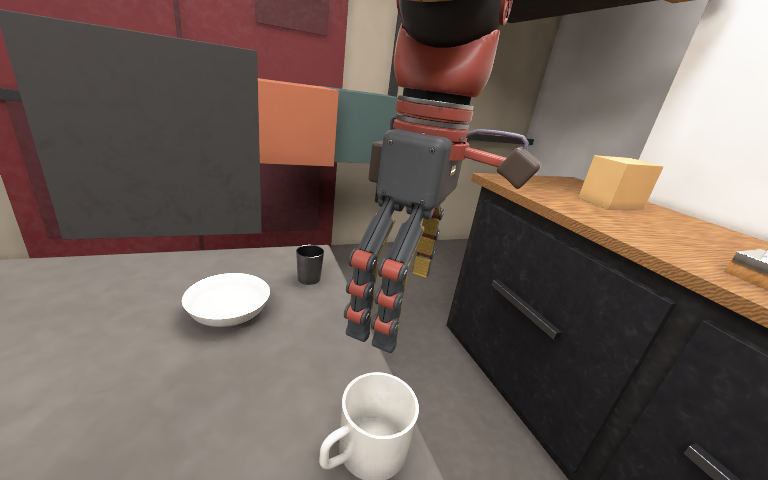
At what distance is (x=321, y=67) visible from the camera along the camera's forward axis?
6.849ft

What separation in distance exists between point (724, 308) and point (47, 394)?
134.7 centimetres

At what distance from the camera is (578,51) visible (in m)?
2.47

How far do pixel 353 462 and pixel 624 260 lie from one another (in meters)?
1.00

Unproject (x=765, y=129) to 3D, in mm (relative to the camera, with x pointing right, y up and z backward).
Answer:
(1347, 390, -1187)

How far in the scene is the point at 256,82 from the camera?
2.718 feet

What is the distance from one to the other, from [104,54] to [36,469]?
754 mm

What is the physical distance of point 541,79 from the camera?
2.77 metres

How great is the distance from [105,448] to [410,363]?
1.37 m

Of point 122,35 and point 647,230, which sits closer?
point 122,35

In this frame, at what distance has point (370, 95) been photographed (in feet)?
5.25

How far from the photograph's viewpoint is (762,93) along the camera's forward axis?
1.19m

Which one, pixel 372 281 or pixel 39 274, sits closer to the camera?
pixel 372 281

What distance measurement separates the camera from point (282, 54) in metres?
1.99

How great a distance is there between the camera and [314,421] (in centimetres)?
49.9

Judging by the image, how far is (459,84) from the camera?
24.4 cm

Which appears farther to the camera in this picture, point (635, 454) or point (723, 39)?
point (723, 39)

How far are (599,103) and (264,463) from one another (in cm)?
281.6

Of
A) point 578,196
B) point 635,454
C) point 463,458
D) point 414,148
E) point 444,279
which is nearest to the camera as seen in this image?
point 414,148

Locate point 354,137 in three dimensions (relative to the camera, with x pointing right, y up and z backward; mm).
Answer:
(-146, 506, -1659)

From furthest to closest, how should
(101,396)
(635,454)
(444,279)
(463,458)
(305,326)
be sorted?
(444,279) > (463,458) > (635,454) > (305,326) > (101,396)

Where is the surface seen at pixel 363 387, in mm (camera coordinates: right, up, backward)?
(-29, -211, -481)

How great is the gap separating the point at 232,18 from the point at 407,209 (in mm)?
2126
